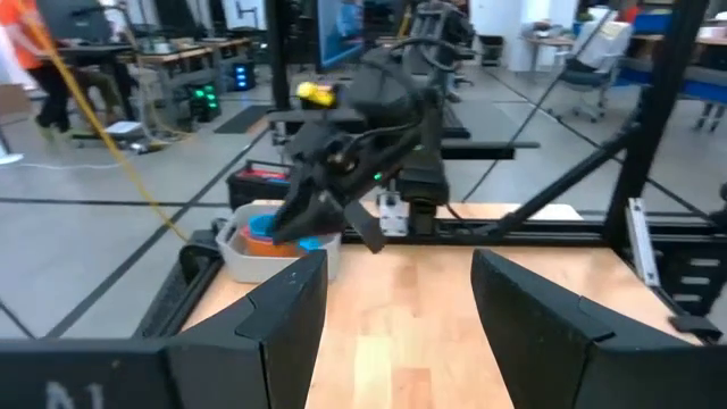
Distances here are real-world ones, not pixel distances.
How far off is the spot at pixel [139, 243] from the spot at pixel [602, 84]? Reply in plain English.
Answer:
The spot at pixel [602, 84] and the spot at pixel [139, 243] sit about 4.75 m from each other.
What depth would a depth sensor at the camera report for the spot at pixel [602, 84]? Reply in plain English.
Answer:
From the viewpoint of this photo, the spot at pixel [602, 84] is 4.12 m away.
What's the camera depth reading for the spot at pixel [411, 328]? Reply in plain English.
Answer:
The camera's distance to the spot at pixel [411, 328] comes out to 0.52 m.
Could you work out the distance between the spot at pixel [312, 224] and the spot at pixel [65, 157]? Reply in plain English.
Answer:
Measured point to point, the spot at pixel [312, 224] and the spot at pixel [65, 157] are 4.25 m apart.
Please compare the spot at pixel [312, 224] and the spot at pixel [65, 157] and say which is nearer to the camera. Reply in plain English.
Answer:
Between the spot at pixel [312, 224] and the spot at pixel [65, 157], the one closer to the camera is the spot at pixel [312, 224].
